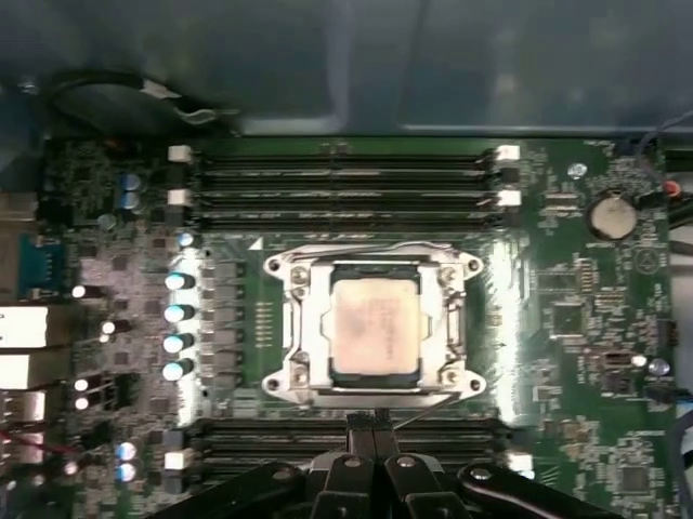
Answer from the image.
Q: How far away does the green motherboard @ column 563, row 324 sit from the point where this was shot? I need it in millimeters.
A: about 203 mm
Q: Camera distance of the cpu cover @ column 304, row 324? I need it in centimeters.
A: about 19.7 cm
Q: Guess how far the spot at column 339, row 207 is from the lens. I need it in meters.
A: about 0.204 m
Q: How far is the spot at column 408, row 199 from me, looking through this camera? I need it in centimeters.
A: about 20.3 cm
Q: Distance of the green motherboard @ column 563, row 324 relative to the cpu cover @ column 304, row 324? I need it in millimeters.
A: about 122 mm
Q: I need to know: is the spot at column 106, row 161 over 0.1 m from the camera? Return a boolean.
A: true
